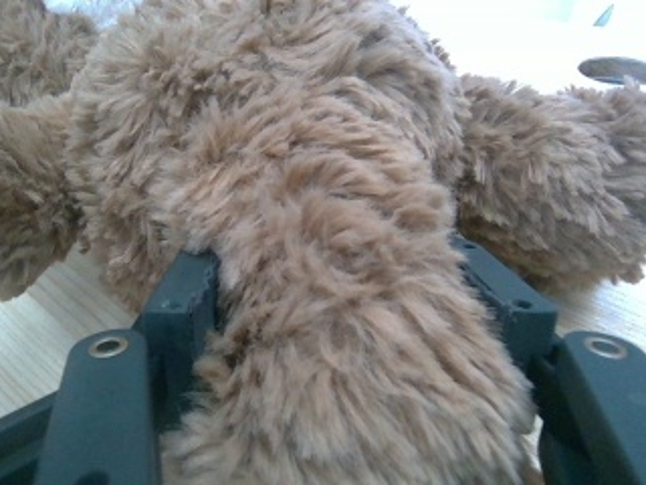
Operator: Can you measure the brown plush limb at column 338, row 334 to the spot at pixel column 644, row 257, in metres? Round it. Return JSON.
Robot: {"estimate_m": 0.13}
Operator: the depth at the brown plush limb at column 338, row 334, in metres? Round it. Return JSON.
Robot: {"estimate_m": 0.07}
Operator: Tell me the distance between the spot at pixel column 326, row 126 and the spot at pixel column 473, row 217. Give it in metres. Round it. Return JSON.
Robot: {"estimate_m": 0.10}
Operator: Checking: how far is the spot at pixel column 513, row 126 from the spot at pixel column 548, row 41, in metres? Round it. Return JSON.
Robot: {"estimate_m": 0.28}
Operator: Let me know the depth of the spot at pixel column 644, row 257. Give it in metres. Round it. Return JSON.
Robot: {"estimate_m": 0.16}
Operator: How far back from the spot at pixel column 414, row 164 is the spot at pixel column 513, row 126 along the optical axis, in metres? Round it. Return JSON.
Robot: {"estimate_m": 0.07}
